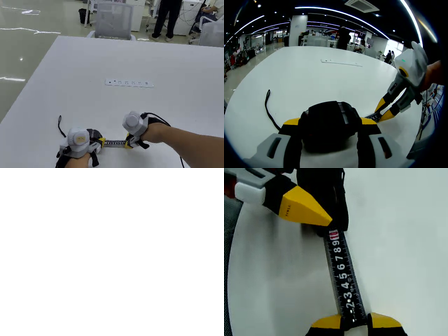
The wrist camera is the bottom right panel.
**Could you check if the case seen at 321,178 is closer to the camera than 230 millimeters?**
yep

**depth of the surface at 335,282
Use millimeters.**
about 123 millimeters

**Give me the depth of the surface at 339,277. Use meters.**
about 0.124 meters

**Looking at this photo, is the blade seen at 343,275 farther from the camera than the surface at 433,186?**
nope

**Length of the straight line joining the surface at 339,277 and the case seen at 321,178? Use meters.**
about 0.094 meters

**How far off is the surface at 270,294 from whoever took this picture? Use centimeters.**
about 15.1 centimeters

